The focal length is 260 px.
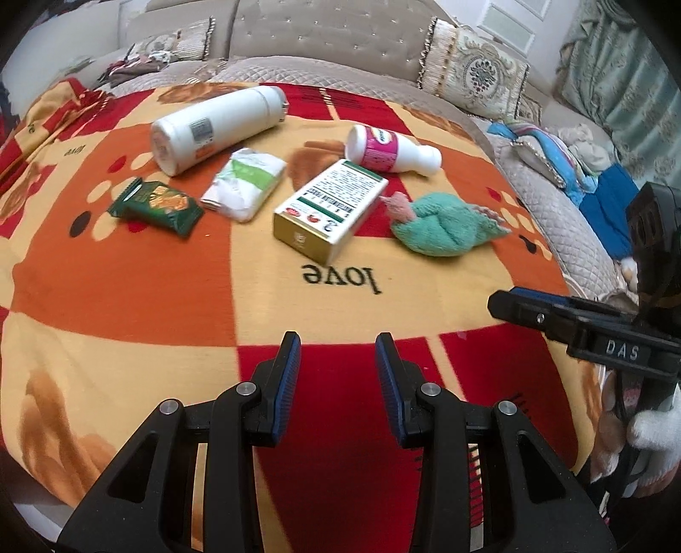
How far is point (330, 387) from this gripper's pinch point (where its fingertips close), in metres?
0.03

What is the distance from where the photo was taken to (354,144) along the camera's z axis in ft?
0.82

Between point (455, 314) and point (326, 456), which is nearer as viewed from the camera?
point (326, 456)

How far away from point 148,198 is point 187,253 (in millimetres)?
66

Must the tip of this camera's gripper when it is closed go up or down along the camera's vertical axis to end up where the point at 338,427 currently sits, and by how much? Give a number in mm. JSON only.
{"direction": "down", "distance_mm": 50}

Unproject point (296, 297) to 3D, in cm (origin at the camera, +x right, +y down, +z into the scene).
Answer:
(-2.7, 1.3, 17.3)

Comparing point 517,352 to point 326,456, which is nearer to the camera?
point 326,456

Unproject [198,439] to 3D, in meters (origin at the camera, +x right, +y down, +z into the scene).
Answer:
(-0.045, 0.053, 0.065)

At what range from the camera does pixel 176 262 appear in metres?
0.17

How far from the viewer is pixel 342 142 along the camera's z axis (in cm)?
30.6

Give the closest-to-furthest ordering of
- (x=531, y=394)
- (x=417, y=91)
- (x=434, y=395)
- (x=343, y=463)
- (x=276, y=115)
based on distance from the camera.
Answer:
1. (x=434, y=395)
2. (x=343, y=463)
3. (x=531, y=394)
4. (x=276, y=115)
5. (x=417, y=91)

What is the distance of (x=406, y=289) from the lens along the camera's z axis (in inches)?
7.72

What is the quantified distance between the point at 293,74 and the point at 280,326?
1078mm

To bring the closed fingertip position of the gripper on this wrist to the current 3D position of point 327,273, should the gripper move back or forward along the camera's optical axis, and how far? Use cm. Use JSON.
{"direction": "forward", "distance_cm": 5.9}

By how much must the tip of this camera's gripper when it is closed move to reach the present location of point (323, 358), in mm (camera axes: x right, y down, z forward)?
(-8, 14, 23)

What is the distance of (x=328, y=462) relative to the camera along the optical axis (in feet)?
0.39

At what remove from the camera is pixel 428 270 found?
0.695ft

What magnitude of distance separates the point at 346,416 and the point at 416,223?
0.15 m

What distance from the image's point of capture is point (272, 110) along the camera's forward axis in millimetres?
255

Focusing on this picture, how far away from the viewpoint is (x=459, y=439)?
2.09 inches

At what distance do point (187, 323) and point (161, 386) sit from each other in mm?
45

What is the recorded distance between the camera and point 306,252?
0.622 ft

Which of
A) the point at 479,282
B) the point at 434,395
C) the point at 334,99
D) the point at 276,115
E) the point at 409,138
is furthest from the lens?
the point at 334,99

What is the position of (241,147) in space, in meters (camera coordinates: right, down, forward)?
(-0.110, -0.150, 0.260)

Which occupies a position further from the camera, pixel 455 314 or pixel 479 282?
pixel 479 282

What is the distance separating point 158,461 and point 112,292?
0.518 feet

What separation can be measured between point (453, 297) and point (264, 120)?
0.897 ft
